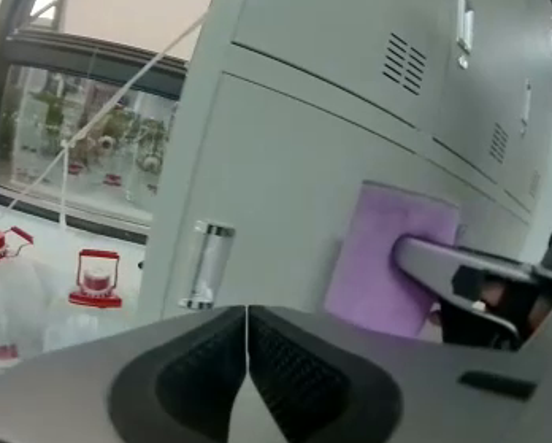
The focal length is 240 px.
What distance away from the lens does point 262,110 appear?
0.218 metres

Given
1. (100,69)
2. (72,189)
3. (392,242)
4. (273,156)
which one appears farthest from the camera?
(72,189)

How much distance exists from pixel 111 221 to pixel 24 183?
0.496 meters

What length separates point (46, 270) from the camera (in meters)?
0.528

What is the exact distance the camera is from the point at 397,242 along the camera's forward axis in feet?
0.610

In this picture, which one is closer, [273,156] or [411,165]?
[273,156]

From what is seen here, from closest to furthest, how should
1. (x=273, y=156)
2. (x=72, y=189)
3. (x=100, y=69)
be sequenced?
(x=273, y=156) → (x=100, y=69) → (x=72, y=189)

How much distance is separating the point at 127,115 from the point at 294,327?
1026mm

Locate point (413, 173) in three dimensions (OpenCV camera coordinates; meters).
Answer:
(0.187, -0.060, 0.303)

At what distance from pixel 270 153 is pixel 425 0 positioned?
32.6 centimetres

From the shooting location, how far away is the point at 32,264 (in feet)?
1.614

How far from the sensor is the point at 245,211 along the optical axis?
0.247 metres

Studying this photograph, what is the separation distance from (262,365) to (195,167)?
178 mm

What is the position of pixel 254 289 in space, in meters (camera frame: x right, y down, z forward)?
(-0.024, 0.081, 0.282)

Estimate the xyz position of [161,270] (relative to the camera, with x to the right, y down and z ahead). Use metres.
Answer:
(-0.121, 0.056, 0.239)

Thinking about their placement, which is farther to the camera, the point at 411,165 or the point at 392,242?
the point at 411,165

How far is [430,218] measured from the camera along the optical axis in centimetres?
17.4

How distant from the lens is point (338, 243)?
11.72 inches

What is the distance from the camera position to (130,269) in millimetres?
733

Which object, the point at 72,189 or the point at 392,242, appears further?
the point at 72,189

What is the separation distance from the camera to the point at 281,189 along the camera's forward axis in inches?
9.88

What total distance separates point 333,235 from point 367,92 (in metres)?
0.172

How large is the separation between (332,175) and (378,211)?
0.084 meters
